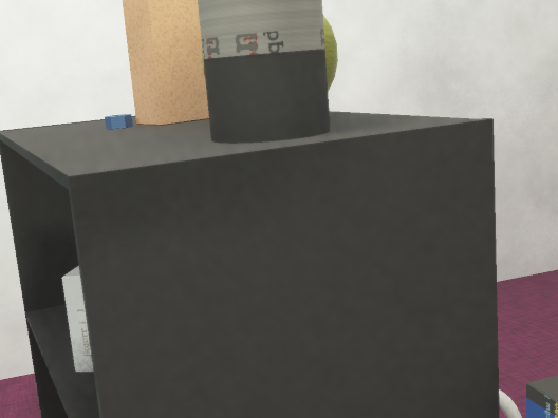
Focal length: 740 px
Question: In terms of depth, which comes first from the camera: the spot at pixel (15, 350) or the box at (165, 56)?
Answer: the box at (165, 56)

Question: What's the straight distance from the nut at (118, 121) over to the box at (165, 56)? A rough figure will do.
Answer: 0.05 meters

Question: Of the spot at pixel (90, 239) and the nut at (118, 121), which lies nearer to the camera?
Answer: the spot at pixel (90, 239)

Question: Which of the spot at pixel (225, 249) or the spot at pixel (48, 377) is the shorter distance from the camera?
Answer: the spot at pixel (225, 249)

Question: Find the distance between the spot at pixel (138, 89) and the camera. A rough figure will do.
Answer: 0.51 meters

